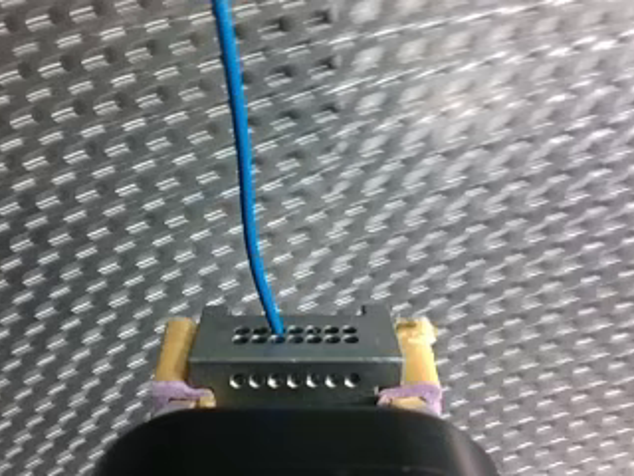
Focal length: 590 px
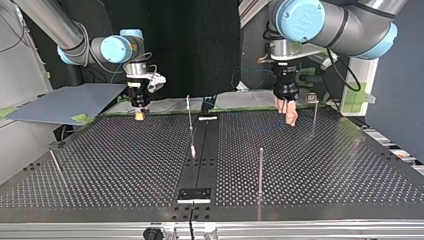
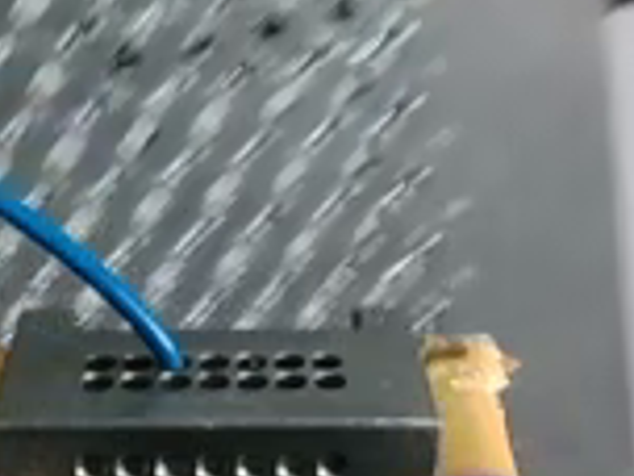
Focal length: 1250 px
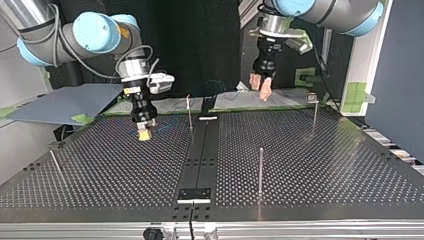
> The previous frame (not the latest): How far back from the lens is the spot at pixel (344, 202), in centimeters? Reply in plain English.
The camera is separated from the spot at pixel (344, 202) by 34.9 cm.
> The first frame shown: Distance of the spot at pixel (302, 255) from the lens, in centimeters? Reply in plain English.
The distance between the lens and the spot at pixel (302, 255) is 31.2 cm.
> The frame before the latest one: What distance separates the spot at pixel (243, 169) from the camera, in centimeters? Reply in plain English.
The photo places the spot at pixel (243, 169) at a depth of 34.0 cm.
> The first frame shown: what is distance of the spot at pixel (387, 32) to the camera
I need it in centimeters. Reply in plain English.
The spot at pixel (387, 32) sits 27.1 cm from the camera.
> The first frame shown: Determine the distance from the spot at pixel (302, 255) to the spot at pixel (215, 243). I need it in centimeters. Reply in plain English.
The spot at pixel (302, 255) and the spot at pixel (215, 243) are 4.6 cm apart.
